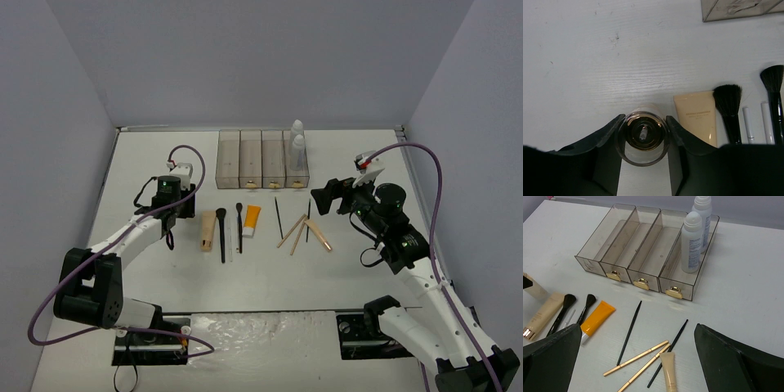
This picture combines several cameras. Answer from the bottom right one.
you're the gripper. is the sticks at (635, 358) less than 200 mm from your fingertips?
no
